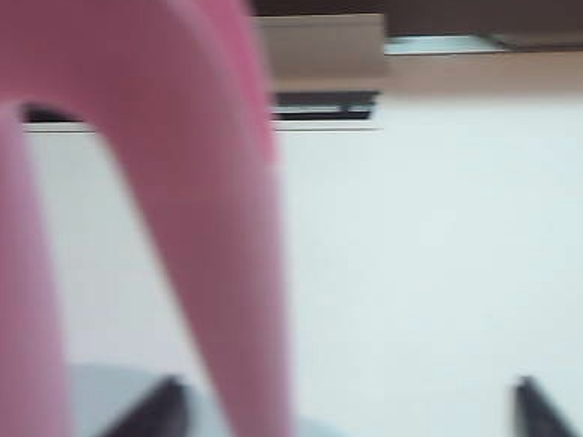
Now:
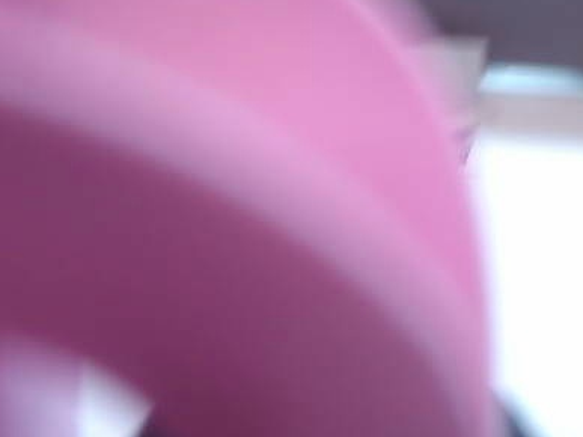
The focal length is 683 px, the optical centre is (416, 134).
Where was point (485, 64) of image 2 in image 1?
[385, 38]
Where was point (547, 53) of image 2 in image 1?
[440, 21]
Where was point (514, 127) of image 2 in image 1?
[412, 90]
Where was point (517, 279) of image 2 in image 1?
[395, 215]
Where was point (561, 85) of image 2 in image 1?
[461, 50]
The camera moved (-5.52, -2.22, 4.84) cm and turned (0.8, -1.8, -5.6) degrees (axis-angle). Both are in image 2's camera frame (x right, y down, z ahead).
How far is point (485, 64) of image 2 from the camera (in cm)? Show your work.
In image 1: (385, 38)
Lens distortion: small
Without the rotation = (385, 38) rotated by (-0.8, 1.8, 5.6) degrees = (416, 46)
Disparity in x = 416 - 485 = -69 px
Pixels from centre = 416 - 416 = 0 px
Depth = (focal length × move right - pixels from centre × move ahead) / disparity = (683 × (-5.52) - 0 × 4.84) / (-69) = (-3770.16 - 0) / (-69) = -3770.16 / (-69) = 54.6 cm
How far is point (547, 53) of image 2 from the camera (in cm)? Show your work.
In image 1: (440, 21)
Lens distortion: small
Without the rotation = (440, 21) rotated by (-0.8, 1.8, 5.6) degrees = (472, 34)
Disparity in x = 472 - 547 = -75 px
Pixels from centre = 472 - 416 = 56 px
Depth = (focal length × move right - pixels from centre × move ahead) / disparity = (683 × (-5.52) - 56 × 4.84) / (-75) = (-3770.16 - 271.04) / (-75) = -4041.2 / (-75) = 53.9 cm
